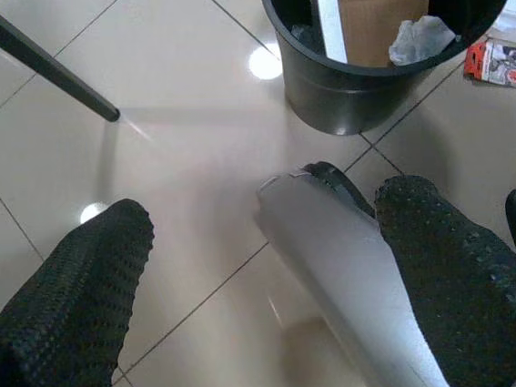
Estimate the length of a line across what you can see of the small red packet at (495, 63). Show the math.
True span ≈ 6.9 cm
Endpoints: (492, 82), (500, 42)
Span in the image = sqrt((500 - 492)^2 + (82 - 42)^2) = 41 px
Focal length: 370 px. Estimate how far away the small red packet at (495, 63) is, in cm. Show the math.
Distance from the camera = focal length * true span / span in the image = 370 * 6.9 / 41 = 62.3 cm
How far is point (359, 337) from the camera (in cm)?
15.7
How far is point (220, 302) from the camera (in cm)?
61.5
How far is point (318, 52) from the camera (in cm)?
44.9
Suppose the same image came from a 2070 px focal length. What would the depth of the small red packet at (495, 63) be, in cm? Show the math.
Distance from the camera = focal length * true span / span in the image = 2070 * 6.9 / 41 = 348.4 cm
